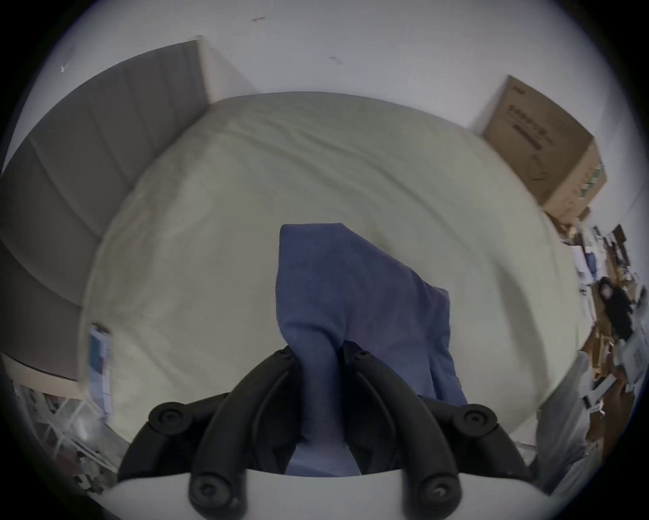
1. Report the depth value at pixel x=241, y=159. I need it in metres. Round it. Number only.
0.35
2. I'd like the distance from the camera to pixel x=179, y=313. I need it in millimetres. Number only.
201
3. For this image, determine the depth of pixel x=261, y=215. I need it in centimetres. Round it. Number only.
28
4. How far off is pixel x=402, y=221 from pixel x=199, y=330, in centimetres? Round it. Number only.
33
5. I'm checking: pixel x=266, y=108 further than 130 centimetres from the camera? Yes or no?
no
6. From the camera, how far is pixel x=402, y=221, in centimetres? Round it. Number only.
29
